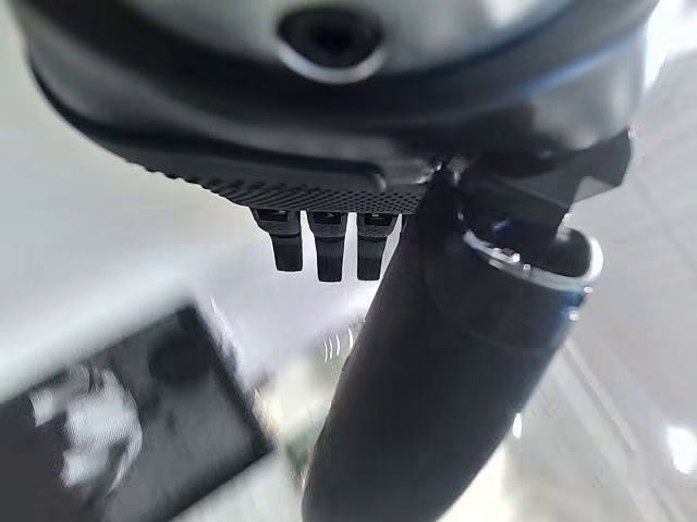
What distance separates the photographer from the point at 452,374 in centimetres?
7.8

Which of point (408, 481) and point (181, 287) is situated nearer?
point (408, 481)

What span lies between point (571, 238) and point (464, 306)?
30mm

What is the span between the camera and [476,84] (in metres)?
0.052

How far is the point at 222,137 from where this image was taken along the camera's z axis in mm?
63

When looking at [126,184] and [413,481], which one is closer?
[413,481]

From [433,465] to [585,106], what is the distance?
85mm

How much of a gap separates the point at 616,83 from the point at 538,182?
20 mm

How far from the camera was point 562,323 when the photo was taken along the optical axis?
2.83 inches

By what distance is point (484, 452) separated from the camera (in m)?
0.086

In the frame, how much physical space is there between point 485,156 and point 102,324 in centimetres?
34.9

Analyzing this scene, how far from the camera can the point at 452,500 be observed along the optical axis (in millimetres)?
94

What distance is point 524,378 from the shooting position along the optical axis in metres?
0.077

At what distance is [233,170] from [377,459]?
0.080 meters

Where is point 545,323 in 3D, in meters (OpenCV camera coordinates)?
(0.039, 0.011, 0.071)

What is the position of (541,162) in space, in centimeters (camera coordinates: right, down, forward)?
(3.6, -2.3, 6.7)

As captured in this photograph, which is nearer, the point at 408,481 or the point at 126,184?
the point at 408,481

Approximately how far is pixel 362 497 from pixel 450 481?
0.082 ft

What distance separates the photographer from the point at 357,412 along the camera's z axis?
0.092 meters

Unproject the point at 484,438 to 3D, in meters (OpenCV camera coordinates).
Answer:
(0.030, 0.042, 0.083)

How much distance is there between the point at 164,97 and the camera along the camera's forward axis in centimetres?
5.6
